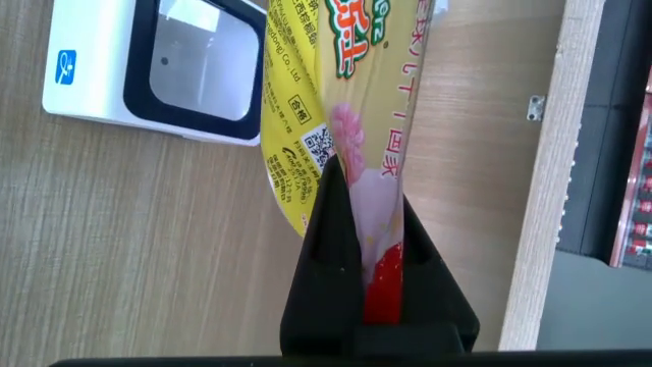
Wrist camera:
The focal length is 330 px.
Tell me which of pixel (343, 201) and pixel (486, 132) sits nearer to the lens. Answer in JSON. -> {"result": "pixel (343, 201)"}
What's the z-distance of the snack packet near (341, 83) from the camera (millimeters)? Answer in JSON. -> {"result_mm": 85}
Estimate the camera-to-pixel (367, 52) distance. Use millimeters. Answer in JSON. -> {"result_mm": 81}
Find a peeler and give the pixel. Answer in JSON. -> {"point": null}
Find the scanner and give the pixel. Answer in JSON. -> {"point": [174, 70]}
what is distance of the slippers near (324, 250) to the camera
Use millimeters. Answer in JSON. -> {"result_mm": null}
